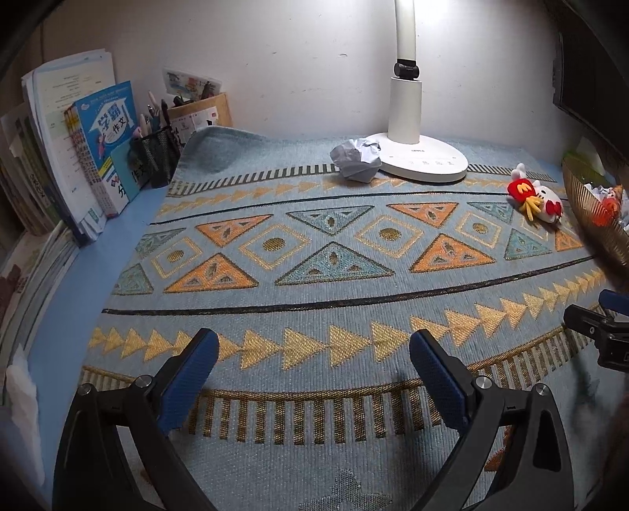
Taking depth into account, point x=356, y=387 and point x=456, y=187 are 0.25 metres apart.
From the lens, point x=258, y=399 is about 0.12 metres away.
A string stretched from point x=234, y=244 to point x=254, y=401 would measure 0.14 metres.
